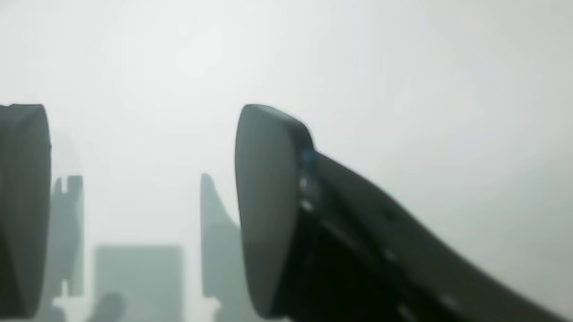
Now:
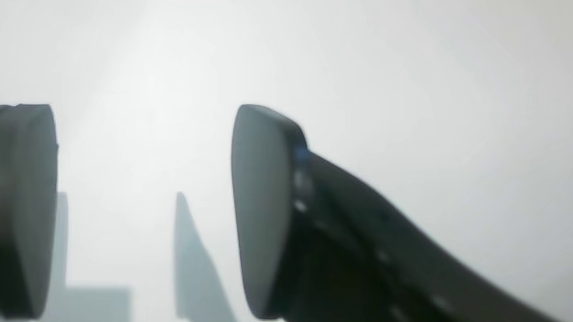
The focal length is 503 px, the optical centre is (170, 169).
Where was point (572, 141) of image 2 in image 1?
out of view
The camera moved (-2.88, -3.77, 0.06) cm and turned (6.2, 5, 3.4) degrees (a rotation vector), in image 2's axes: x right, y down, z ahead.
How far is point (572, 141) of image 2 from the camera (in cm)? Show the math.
In image 1: out of view, so can't triangulate
Depth by eye ≈ 20.3 cm
